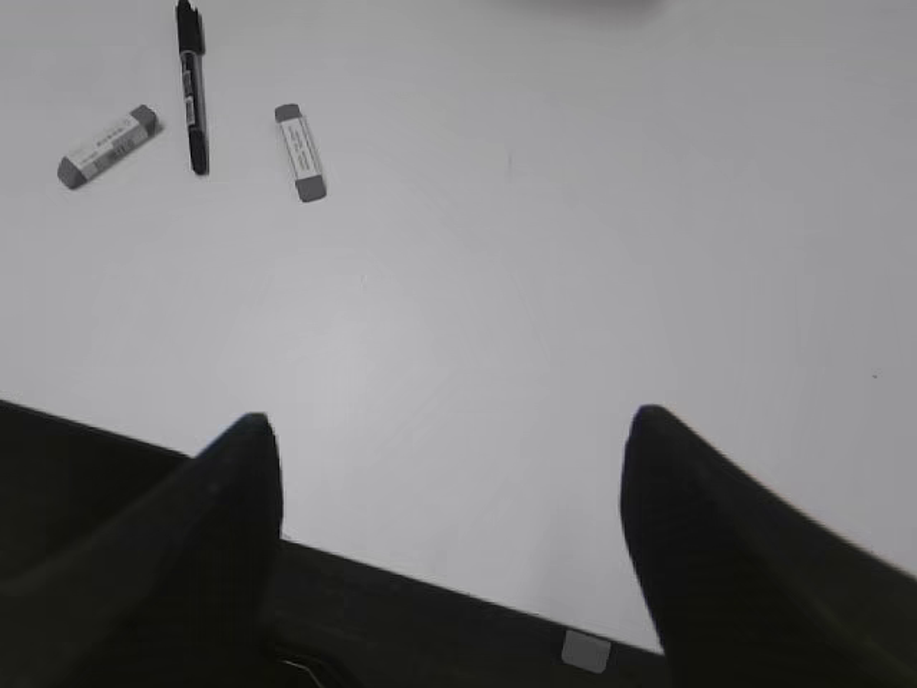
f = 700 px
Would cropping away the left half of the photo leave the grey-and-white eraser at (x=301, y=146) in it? No.
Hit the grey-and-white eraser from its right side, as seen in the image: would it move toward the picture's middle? No.
